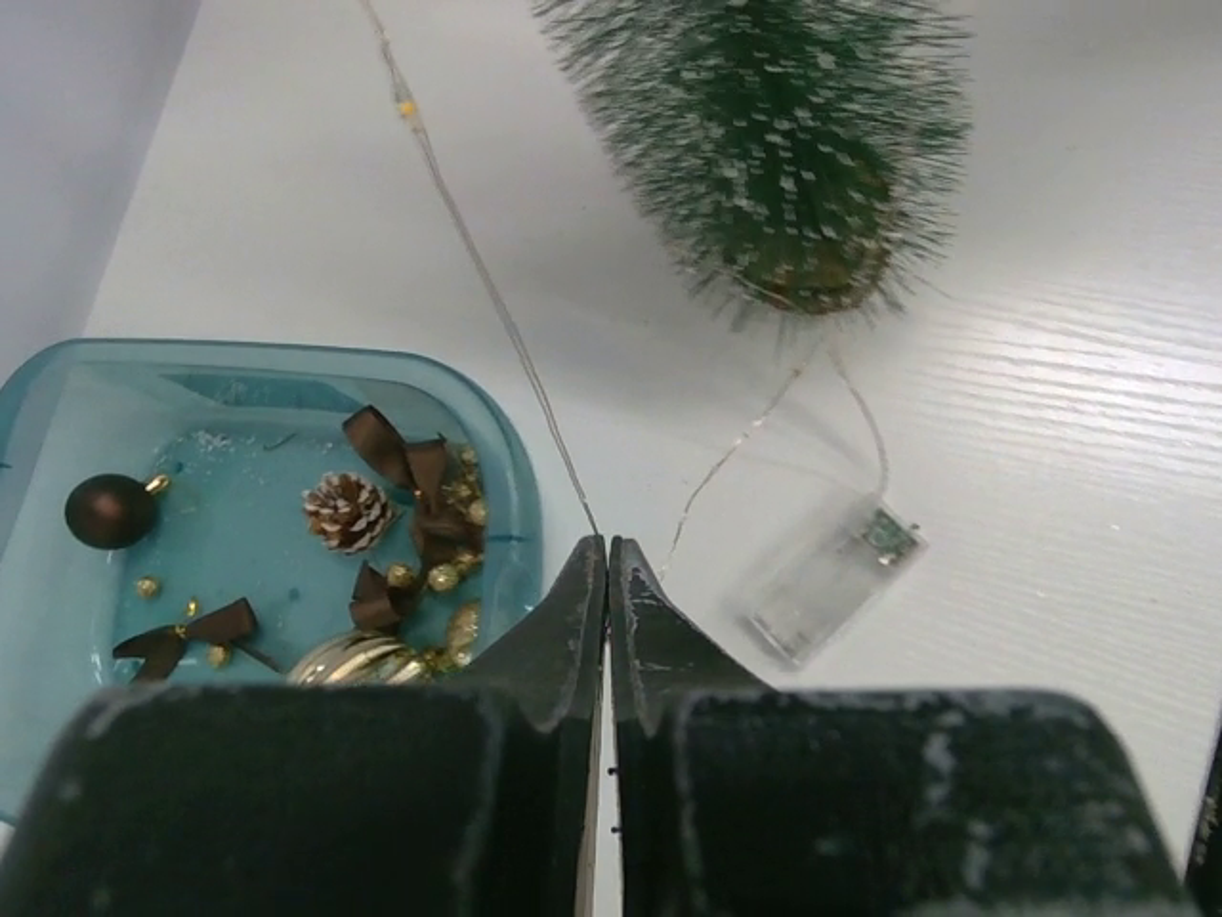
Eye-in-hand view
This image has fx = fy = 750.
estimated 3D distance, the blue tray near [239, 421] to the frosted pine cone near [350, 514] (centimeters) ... 13.4
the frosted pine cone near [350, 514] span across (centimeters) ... 3.9
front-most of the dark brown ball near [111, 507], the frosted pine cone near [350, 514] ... frosted pine cone
